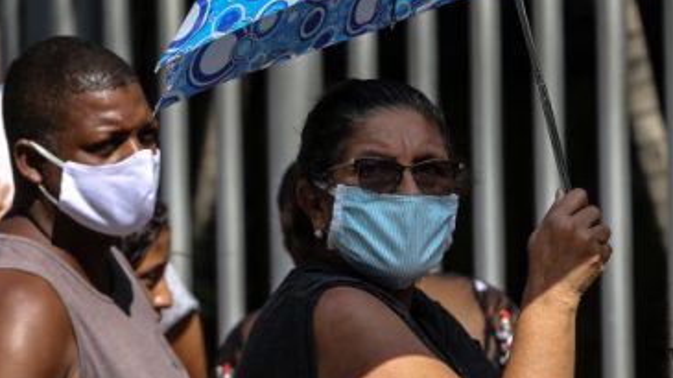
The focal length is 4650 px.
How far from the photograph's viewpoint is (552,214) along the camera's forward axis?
21.4ft

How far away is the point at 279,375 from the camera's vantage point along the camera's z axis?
21.7 feet

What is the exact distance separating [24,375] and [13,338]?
2.7 inches

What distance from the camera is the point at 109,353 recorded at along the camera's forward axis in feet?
24.2

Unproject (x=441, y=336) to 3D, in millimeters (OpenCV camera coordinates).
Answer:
(157, 220, 6947)

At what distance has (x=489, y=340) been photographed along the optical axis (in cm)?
925

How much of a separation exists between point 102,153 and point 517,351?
149 centimetres

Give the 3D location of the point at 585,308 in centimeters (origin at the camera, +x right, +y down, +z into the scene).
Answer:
(136, 65, 2538)

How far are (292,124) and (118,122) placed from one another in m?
3.35

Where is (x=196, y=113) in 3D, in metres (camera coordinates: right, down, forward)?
(-0.58, -0.31, 19.18)

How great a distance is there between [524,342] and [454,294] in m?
3.00

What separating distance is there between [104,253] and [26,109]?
288mm

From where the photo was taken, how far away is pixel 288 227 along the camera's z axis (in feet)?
27.0

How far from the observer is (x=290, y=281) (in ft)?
22.3

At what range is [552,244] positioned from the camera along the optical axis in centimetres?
648

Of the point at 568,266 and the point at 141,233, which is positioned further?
the point at 141,233

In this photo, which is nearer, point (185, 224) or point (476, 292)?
point (476, 292)

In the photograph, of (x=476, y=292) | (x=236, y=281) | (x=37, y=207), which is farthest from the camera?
(x=236, y=281)

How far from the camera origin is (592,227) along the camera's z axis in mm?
6494

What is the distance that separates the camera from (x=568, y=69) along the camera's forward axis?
23.2m

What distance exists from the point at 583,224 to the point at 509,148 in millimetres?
19827

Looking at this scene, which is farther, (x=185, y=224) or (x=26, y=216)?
(x=185, y=224)

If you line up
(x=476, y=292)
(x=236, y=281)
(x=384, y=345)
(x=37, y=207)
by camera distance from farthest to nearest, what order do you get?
(x=236, y=281) → (x=476, y=292) → (x=37, y=207) → (x=384, y=345)
